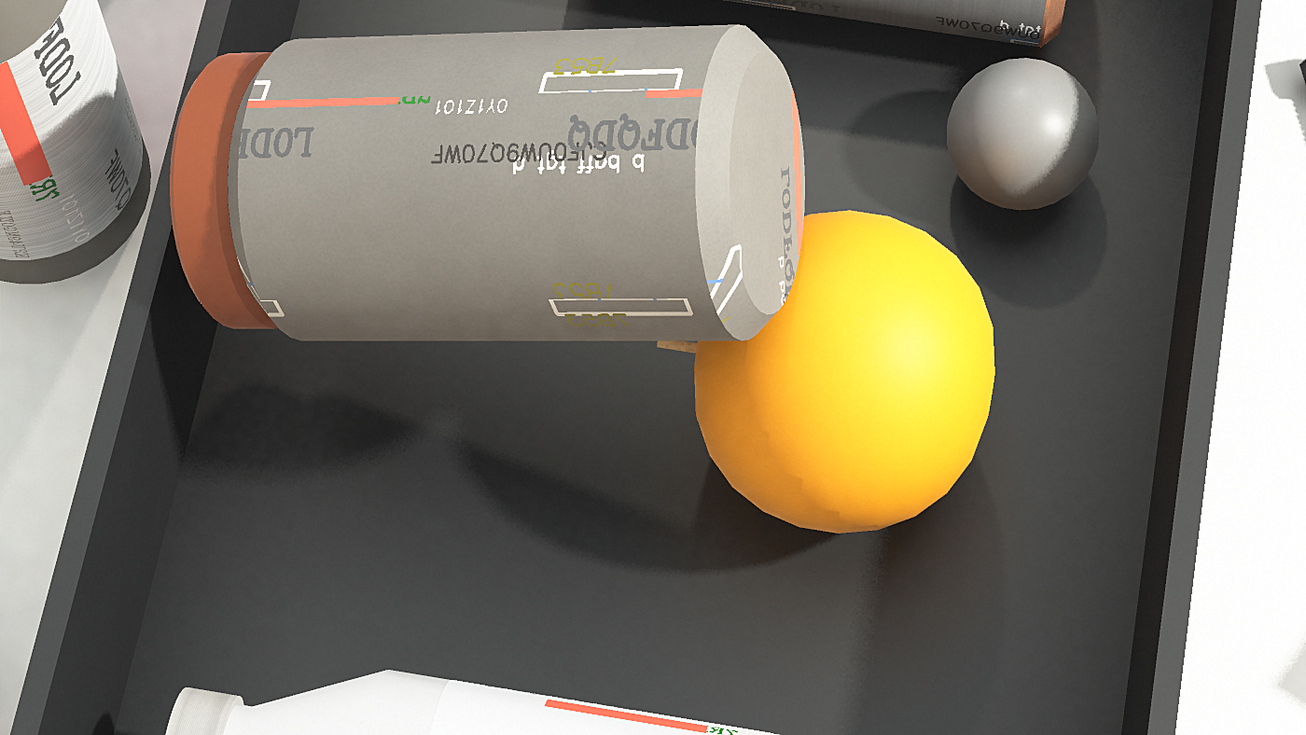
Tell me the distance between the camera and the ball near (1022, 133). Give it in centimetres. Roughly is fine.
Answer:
About 84 cm.
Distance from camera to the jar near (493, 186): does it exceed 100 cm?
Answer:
no
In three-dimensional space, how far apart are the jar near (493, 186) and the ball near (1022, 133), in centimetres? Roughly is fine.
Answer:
It's about 17 cm.
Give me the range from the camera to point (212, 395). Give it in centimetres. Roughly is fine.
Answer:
Approximately 85 cm.
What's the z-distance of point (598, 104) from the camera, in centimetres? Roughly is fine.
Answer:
Approximately 73 cm.
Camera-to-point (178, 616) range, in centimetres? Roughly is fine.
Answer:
About 83 cm.
